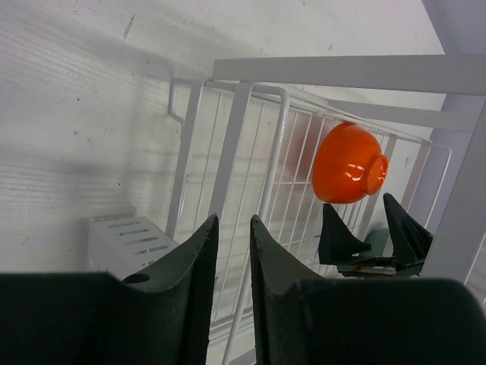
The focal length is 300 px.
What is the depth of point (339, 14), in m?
0.381
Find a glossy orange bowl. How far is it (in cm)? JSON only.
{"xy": [350, 171], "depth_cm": 35.0}
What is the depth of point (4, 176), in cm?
20.0
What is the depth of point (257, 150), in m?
0.355
